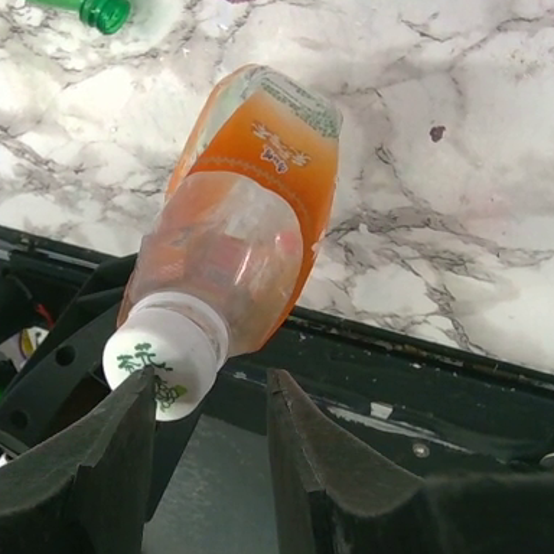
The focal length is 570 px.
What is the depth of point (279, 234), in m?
0.177
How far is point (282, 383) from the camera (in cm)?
12.9
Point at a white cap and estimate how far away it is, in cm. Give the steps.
Position in the image: (160, 336)
Opposite edges: (125, 322), (213, 383)
Apparent size = sqrt((213 - 125)^2 + (383 - 322)^2) = 107 px
Actual size ≈ 2.8 cm
Depth = focal length * actual size / apparent size = 570 * 2.8 / 107 = 14.9 cm
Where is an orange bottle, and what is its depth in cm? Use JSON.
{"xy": [227, 257], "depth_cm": 16.9}
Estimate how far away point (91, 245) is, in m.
0.518
